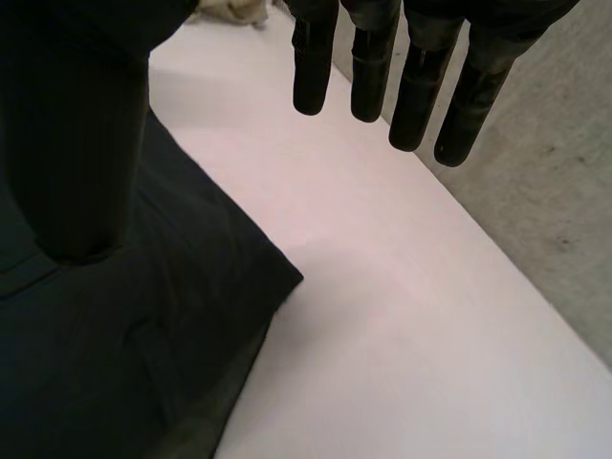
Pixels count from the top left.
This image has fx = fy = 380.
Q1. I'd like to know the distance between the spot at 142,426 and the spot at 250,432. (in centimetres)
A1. ~6.4 centimetres

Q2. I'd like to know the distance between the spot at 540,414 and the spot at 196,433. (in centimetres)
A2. ~35.3 centimetres

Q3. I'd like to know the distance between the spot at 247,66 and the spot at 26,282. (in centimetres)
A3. ~44.8 centimetres

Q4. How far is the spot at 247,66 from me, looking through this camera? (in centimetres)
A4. It's 56.8 centimetres away.

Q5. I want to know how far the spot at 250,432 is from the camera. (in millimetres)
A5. Looks like 232 millimetres.

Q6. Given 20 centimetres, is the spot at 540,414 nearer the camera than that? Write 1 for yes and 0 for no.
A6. 0

